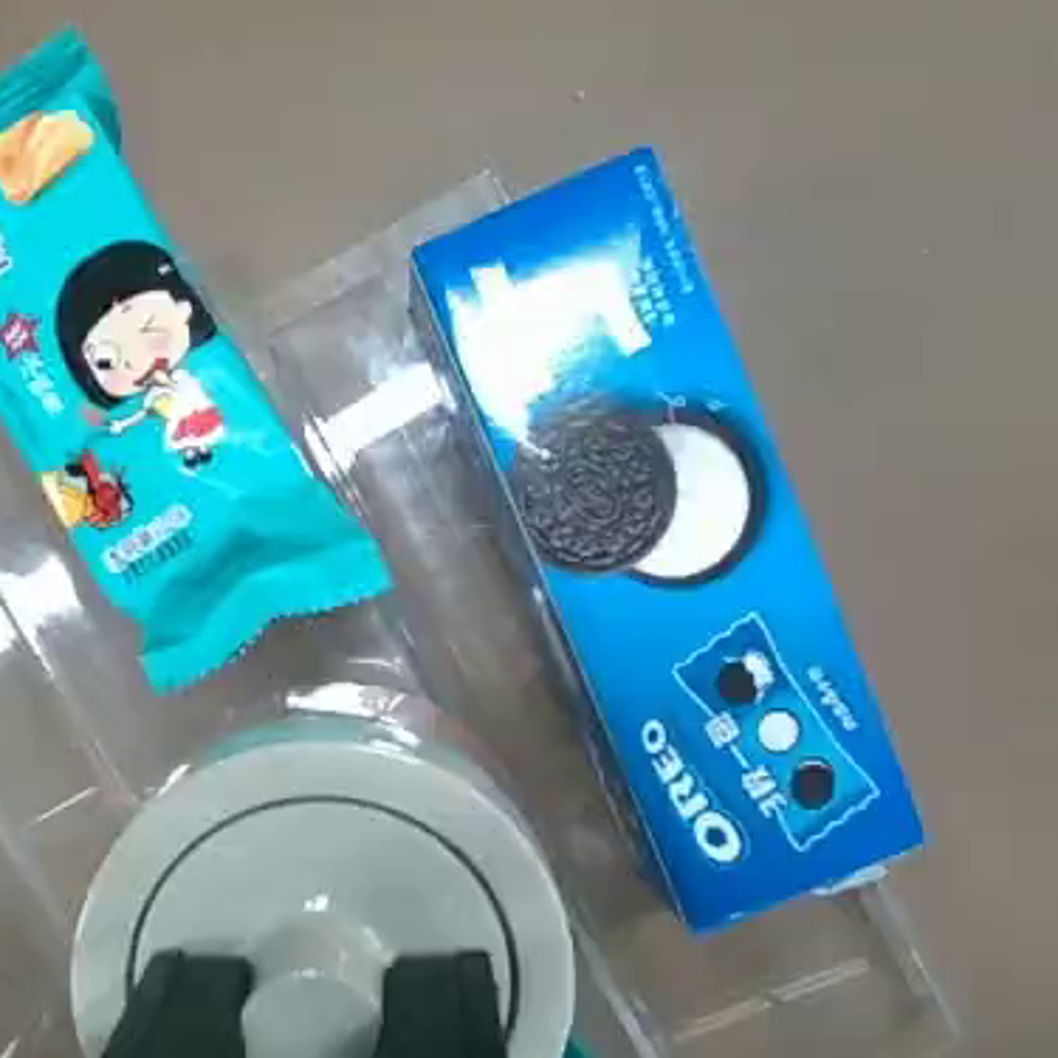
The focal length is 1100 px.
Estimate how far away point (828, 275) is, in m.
0.331
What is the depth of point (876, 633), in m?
0.339
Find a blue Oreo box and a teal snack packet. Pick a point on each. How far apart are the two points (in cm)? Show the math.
Blue Oreo box: at (585, 339), depth: about 25.0 cm
Teal snack packet: at (7, 213), depth: about 20.8 cm
Difference across the image: about 11.9 cm
Depth difference = 25.0 - 20.8 = 4.2 cm
Total distance = sqrt(difference across the image^2 + depth difference^2) = sqrt(11.9^2 + 4.2^2) = 12.6 cm
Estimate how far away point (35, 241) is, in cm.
20.8
